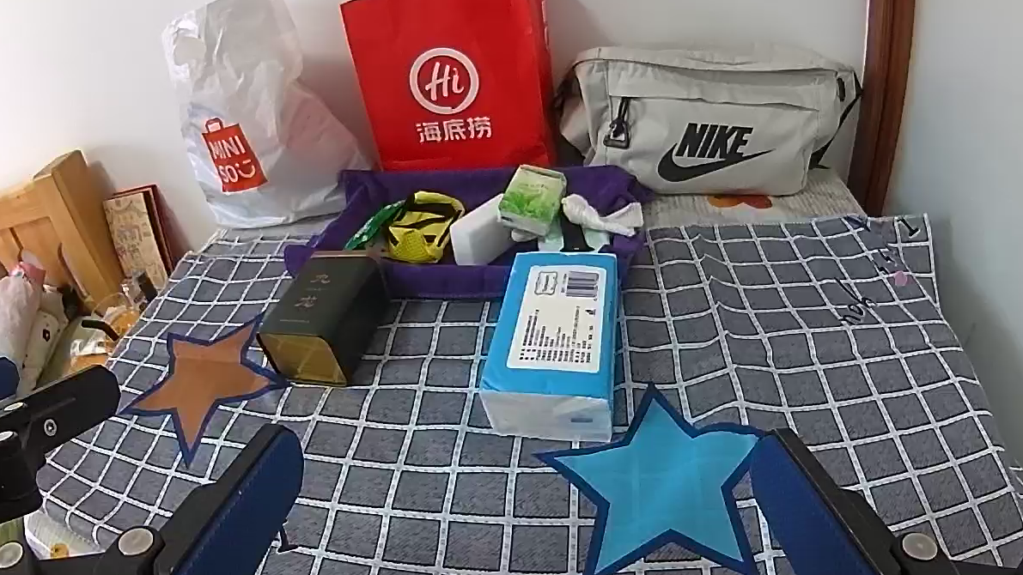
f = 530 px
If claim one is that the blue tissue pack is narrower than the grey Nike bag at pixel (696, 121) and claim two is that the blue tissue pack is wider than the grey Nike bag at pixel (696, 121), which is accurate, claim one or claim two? claim one
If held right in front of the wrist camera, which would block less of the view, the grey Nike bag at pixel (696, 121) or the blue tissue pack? the blue tissue pack
